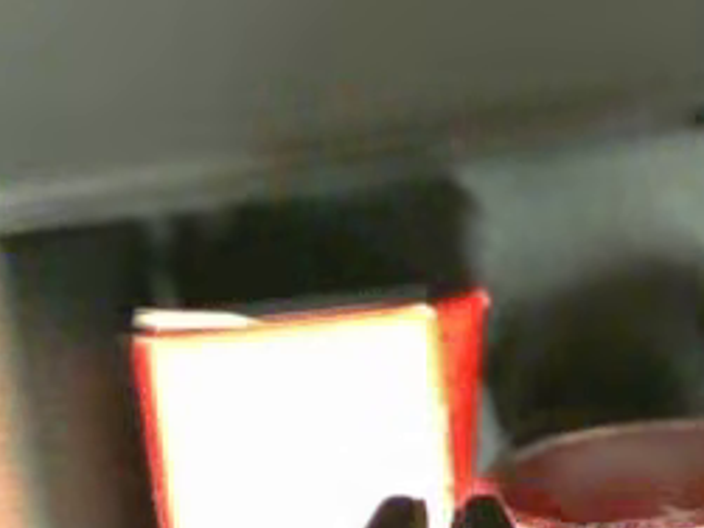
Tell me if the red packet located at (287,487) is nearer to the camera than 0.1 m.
No
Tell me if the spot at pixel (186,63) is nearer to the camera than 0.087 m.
No
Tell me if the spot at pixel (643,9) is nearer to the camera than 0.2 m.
Yes
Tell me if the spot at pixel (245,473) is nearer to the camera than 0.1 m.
No
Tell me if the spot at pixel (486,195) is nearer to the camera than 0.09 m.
No
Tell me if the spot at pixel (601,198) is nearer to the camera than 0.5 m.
Yes
